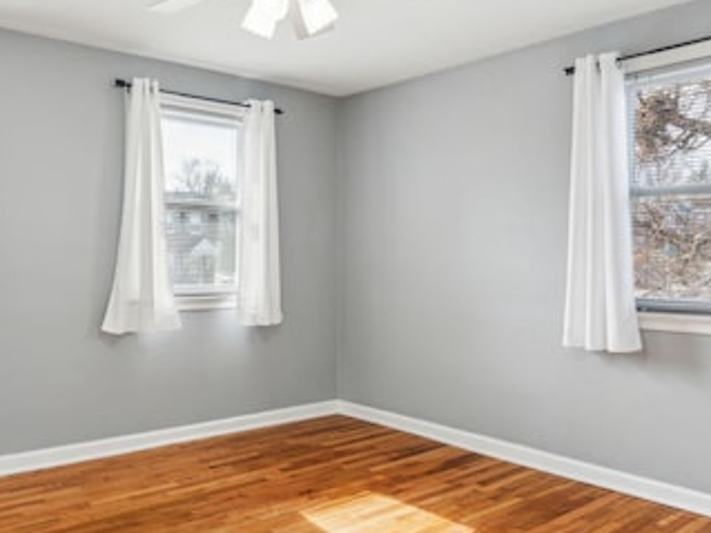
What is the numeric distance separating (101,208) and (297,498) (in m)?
2.06

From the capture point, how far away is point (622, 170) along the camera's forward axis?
12.3ft

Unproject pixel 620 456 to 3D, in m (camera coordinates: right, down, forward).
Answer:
(1.39, 1.02, 3.91)

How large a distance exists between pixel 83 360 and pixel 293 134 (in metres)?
2.29

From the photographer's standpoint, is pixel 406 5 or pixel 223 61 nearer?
pixel 406 5

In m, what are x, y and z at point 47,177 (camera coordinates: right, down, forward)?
(-1.82, -0.53, 3.71)

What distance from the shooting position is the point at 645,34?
3.81m

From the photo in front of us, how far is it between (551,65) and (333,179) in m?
1.84

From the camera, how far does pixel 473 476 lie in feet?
13.1

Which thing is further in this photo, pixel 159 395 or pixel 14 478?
pixel 159 395

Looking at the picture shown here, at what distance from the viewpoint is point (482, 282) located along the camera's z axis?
4.52m

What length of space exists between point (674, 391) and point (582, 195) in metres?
1.10

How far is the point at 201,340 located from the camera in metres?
4.49

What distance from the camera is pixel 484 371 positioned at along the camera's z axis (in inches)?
177

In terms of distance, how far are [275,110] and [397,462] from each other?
8.44ft

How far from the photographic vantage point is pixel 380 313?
16.8ft

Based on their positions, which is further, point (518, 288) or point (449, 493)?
point (518, 288)

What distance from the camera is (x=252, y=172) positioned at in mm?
4653

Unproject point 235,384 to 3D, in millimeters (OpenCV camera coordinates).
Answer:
(-875, 840, 4693)

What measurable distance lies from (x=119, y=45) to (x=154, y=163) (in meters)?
0.75

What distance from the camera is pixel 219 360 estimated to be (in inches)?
181
